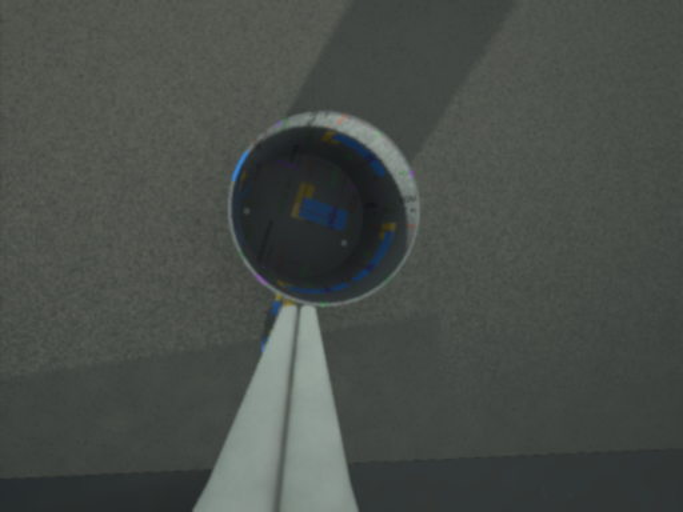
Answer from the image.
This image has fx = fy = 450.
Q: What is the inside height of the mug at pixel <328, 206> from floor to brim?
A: 8.3 cm.
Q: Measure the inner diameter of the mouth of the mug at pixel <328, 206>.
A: 7.3 cm.
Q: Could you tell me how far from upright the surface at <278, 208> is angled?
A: 90 deg.
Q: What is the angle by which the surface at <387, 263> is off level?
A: 89 deg.
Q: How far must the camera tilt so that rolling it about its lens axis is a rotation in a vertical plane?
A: 78 deg.
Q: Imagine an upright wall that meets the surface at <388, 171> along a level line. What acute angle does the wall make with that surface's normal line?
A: 89 deg.
